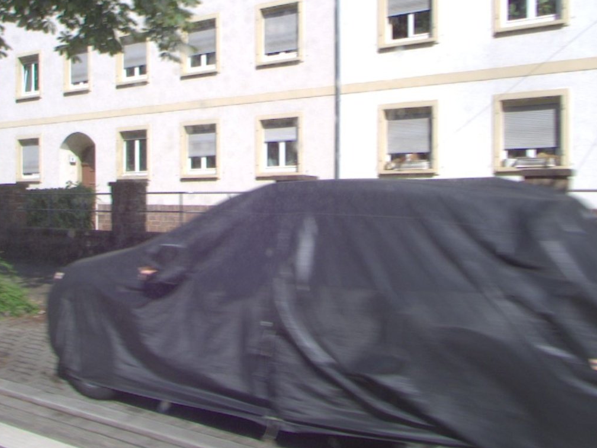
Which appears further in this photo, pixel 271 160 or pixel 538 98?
pixel 271 160

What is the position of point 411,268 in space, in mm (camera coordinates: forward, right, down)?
(3270, 612, 230)

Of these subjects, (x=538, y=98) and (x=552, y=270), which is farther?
(x=538, y=98)

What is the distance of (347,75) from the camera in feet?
49.3

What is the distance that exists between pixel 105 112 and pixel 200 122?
408 centimetres

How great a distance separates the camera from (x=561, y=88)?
1281cm

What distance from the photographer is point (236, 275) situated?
12.3ft

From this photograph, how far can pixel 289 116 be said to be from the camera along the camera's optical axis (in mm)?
15870

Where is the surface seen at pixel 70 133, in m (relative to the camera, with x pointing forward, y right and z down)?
(19.92, -8.11, -3.09)

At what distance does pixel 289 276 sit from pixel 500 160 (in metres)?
11.1

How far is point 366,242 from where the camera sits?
347 cm

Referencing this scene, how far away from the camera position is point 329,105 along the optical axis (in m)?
15.3

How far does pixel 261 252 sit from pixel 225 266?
0.96ft

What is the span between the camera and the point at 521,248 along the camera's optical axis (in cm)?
306

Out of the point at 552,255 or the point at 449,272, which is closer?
the point at 552,255

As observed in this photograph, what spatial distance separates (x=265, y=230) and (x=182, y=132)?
1446 cm

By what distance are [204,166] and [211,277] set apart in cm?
1392

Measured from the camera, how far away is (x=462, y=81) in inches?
539

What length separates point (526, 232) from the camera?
3116 mm

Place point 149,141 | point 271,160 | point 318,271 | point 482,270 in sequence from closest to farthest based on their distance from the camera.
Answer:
point 482,270, point 318,271, point 271,160, point 149,141

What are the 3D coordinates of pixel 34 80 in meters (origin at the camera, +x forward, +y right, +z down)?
(20.97, -9.97, -5.17)

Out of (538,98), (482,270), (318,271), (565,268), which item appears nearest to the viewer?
(565,268)

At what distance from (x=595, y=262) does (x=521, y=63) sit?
11212mm
